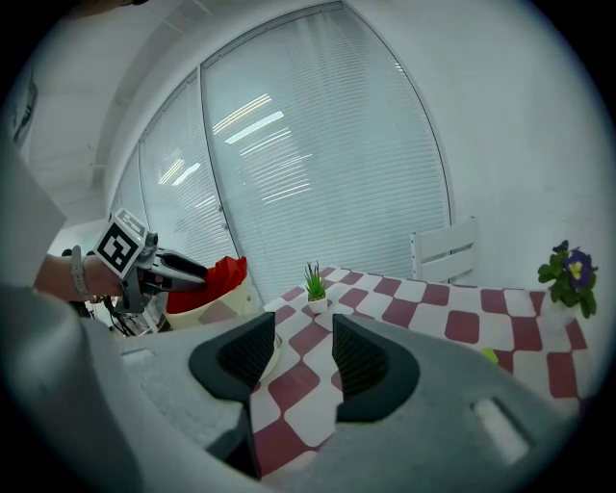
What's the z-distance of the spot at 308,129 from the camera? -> approx. 542 millimeters
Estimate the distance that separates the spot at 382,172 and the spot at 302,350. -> approx. 664 millimeters
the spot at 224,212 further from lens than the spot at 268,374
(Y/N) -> Y
